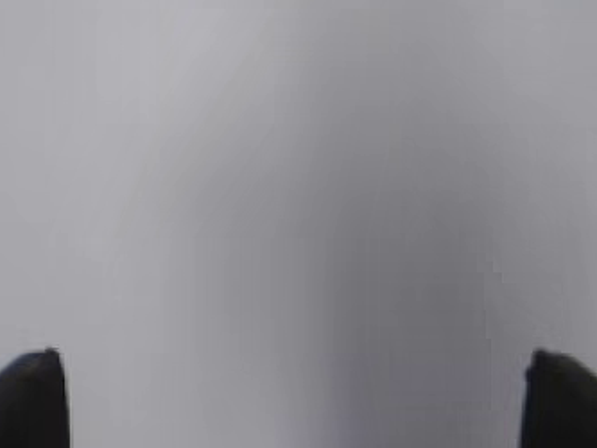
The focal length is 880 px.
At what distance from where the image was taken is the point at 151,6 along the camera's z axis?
291mm

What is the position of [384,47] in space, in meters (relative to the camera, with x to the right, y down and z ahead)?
(0.029, -0.060, 0.294)

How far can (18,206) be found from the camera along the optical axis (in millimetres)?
303

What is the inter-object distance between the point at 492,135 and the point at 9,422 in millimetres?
230

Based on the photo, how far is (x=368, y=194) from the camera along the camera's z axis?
304mm

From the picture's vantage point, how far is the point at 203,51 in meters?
0.294

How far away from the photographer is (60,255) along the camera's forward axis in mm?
307

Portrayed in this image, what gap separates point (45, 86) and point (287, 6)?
0.087 meters

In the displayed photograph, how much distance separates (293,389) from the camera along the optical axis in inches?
12.48

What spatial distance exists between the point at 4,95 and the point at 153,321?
0.093m

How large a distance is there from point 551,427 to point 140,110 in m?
0.216

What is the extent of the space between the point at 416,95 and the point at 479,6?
36 mm

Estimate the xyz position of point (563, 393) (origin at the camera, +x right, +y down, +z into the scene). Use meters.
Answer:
(0.031, 0.020, 0.106)

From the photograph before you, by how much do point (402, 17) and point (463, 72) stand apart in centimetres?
2.8

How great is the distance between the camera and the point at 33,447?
0.105 metres

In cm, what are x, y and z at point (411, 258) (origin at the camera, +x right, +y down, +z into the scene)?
(3.9, 1.2, 30.8)

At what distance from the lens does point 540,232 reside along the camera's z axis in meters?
0.307

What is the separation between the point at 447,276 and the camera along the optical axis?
31.0 centimetres
